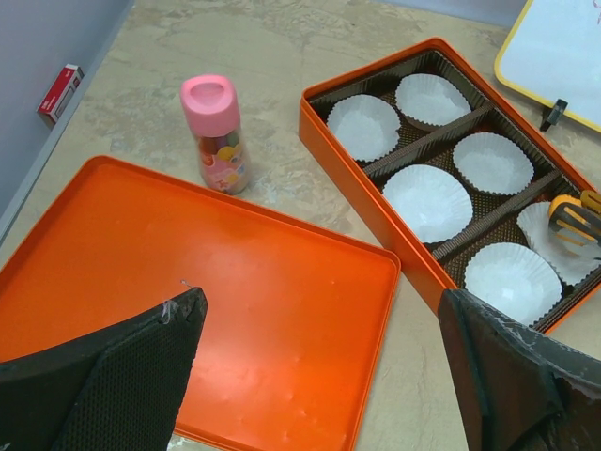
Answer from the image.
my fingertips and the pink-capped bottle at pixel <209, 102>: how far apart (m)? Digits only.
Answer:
0.219
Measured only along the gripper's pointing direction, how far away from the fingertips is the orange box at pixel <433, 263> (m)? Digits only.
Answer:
0.127
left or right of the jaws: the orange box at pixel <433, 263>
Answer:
right
